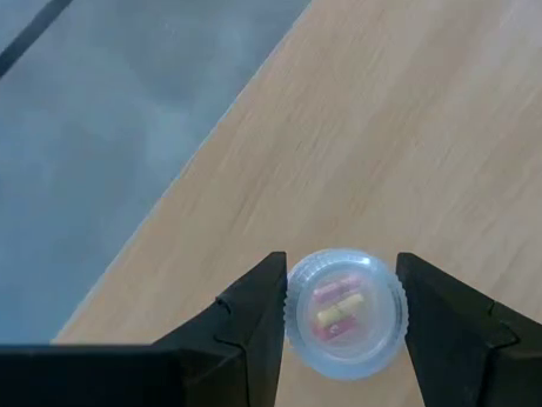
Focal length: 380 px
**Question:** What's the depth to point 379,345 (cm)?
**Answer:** I'd estimate 8.9 cm.

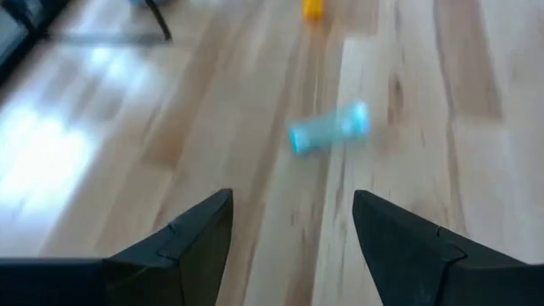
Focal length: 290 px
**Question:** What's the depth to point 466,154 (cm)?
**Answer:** I'd estimate 21.3 cm.

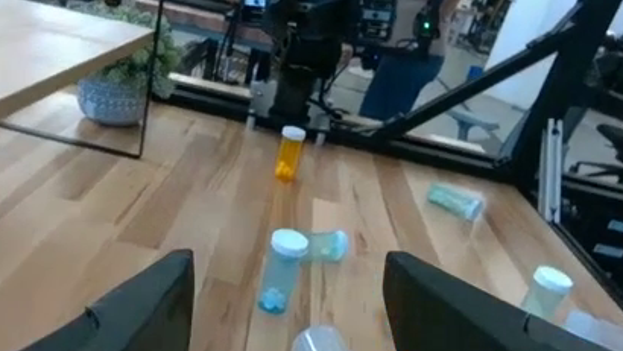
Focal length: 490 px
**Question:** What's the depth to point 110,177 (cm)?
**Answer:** I'd estimate 49.4 cm.

